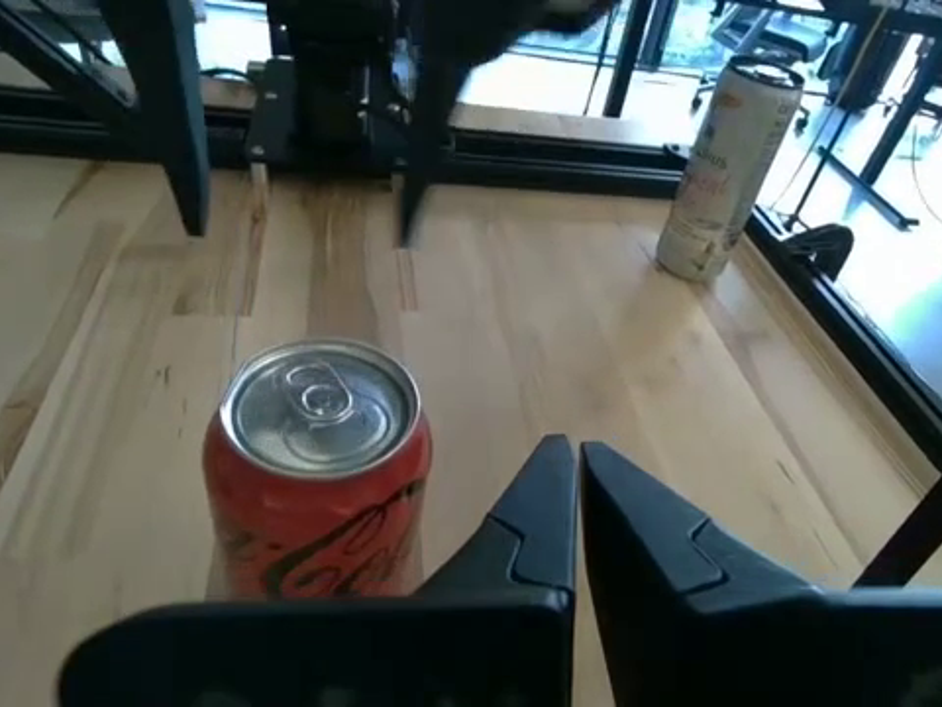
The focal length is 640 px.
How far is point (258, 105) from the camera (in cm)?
53.3
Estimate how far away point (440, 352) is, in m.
0.391
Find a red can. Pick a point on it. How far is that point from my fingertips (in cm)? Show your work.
Where the fingertips would meet: at (591, 463), depth ≈ 10.9 cm
Red can: at (318, 431), depth ≈ 17.8 cm
Forward = object depth − fingertip depth = 17.8 − 10.9 = 6.9 cm
Right of the fingertips ≈ -7.0 cm
Down from the fingertips ≈ 0.3 cm
Distance = √(forward² + right² + down²) = √(6.9² + (-7.0)² + 0.3²) = 9.8 cm
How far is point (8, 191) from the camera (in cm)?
42.8
